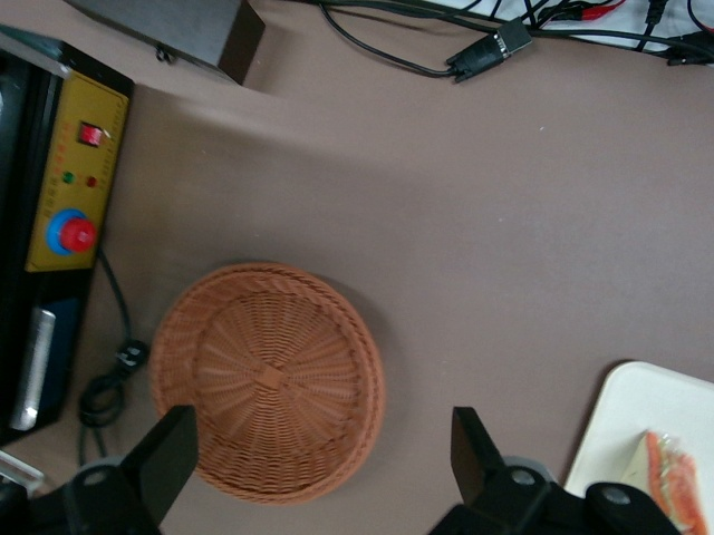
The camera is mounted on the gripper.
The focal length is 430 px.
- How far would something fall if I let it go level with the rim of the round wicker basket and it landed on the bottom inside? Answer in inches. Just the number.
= 1.7
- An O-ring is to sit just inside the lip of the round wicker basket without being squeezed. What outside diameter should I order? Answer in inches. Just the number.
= 10.6
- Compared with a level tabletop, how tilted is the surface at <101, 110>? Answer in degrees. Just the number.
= 88
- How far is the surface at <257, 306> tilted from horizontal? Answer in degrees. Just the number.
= 3
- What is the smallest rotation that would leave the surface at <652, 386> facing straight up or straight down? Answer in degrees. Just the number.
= 1
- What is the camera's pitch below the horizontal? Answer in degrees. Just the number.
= 80
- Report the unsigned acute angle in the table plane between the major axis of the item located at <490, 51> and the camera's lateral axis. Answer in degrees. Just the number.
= 28
